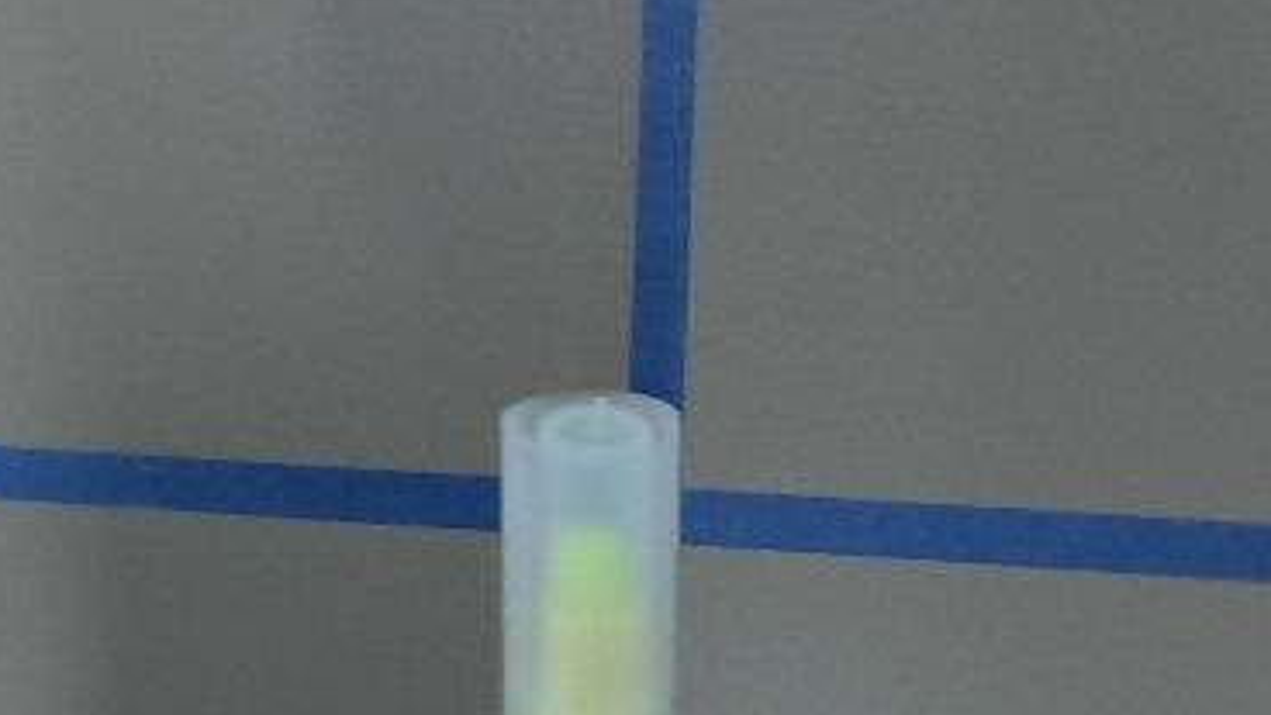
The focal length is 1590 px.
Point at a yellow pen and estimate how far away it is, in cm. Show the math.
Pixel: (592, 457)
Edge pixels: (505, 680), (671, 680)
Span in pixels = 671 - 505 = 166 px
True span ≈ 1.6 cm
Distance = focal length × true span / span in pixels = 1590 × 1.6 / 166 = 15.3 cm
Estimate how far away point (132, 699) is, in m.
0.298
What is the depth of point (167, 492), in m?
0.299
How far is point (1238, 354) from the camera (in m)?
0.275
